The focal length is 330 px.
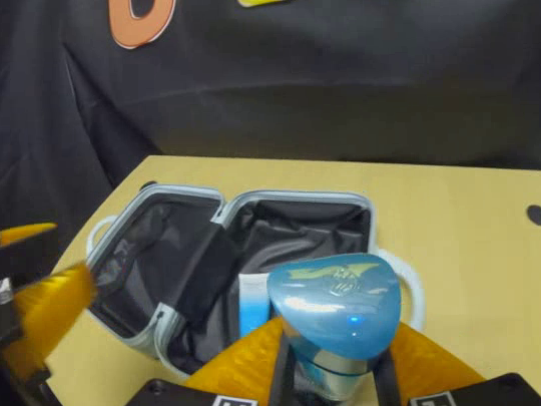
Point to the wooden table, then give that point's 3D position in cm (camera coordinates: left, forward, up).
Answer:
[511,290], at (-31.2, 33.5, -13.5)

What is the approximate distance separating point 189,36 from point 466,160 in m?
0.651

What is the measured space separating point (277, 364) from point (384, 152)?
63.6 cm

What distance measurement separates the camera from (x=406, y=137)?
61.7 cm

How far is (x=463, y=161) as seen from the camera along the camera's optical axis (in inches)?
24.00

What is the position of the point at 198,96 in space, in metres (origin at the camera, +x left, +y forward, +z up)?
(0.161, 0.669, 0.257)

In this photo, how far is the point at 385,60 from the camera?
520mm

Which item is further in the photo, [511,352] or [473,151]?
[473,151]

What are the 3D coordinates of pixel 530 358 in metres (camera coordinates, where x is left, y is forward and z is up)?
(-0.295, 0.255, -0.215)

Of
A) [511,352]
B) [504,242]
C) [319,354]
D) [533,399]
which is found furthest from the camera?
[504,242]

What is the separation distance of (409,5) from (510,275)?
1.697 ft

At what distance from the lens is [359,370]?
96mm

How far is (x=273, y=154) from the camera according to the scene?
748mm

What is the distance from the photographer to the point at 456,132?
22.53 inches

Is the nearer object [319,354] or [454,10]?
[319,354]

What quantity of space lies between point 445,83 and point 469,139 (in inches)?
5.81

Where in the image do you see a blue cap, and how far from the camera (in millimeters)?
(337, 307), 89 millimeters

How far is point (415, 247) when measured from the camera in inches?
17.64

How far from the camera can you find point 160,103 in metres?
0.685

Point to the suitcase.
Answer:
(145, 199)
